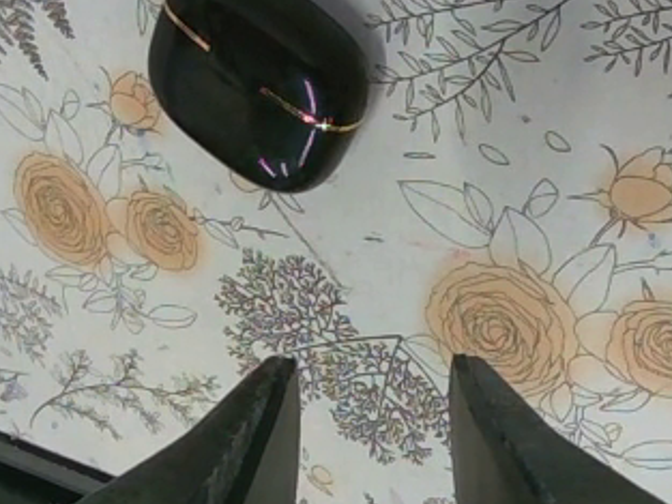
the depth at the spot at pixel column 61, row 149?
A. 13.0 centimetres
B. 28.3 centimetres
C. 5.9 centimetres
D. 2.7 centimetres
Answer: B
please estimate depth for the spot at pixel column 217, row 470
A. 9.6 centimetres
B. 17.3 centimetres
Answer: A
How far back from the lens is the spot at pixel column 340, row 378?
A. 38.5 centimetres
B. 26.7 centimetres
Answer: B
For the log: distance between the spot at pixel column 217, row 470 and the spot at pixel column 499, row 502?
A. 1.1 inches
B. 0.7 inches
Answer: A
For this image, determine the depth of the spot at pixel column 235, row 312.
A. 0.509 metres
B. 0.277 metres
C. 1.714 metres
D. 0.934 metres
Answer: B
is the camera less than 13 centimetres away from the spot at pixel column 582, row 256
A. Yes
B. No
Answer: B
